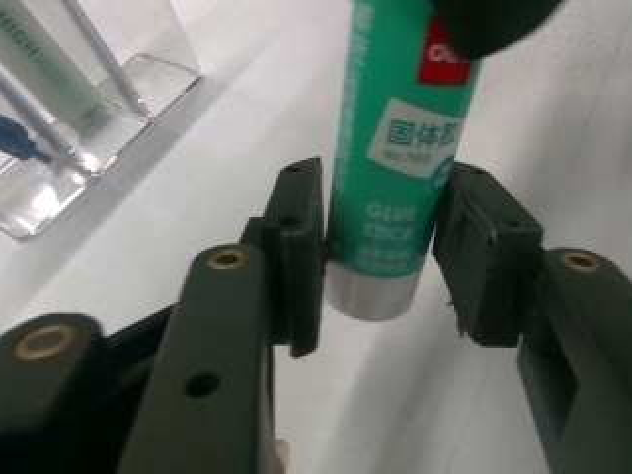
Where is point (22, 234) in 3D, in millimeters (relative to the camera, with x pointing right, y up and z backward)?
(-132, 1, -204)

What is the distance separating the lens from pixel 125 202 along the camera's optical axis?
207mm

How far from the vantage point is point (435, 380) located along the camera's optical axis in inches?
5.37

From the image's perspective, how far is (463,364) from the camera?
5.40 inches

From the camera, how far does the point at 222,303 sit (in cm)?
6.4

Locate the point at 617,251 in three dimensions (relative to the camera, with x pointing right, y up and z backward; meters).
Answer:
(0.109, -0.005, -0.146)

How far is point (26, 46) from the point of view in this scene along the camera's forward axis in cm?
17.2

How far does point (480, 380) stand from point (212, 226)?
0.12 m

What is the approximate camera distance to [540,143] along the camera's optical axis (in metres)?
0.18

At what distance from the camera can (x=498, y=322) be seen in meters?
0.08

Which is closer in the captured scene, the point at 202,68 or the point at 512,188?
the point at 512,188

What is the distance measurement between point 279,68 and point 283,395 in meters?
0.18

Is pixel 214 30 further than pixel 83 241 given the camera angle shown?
Yes

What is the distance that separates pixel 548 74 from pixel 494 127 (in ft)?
0.15

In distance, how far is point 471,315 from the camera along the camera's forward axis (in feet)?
0.28

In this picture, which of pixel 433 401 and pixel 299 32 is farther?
pixel 299 32

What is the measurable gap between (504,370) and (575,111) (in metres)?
0.13
